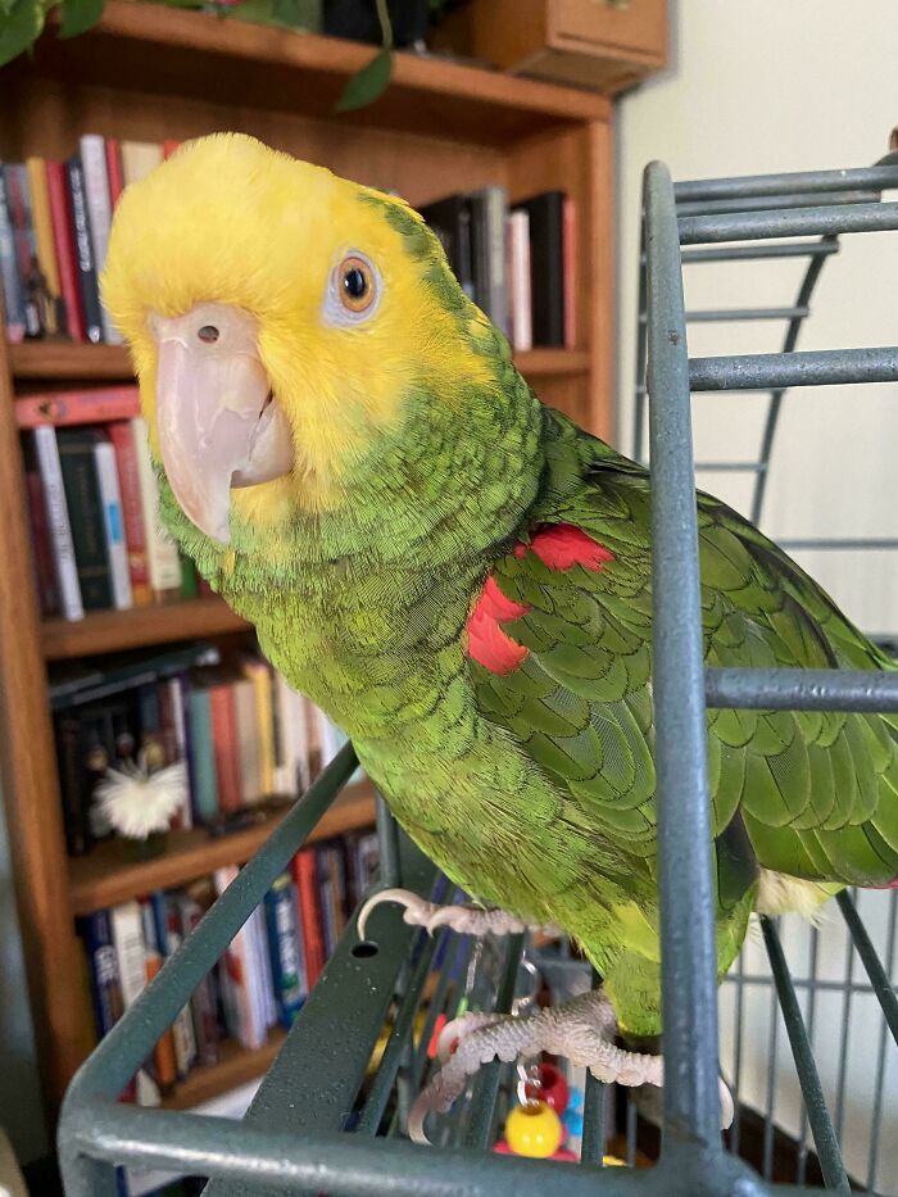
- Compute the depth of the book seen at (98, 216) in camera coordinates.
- 44.0 inches
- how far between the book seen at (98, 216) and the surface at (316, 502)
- 27.1 inches
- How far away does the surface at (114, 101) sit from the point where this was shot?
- 48.3 inches
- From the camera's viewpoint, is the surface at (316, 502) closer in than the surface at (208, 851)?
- yep
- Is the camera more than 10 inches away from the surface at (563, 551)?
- yep
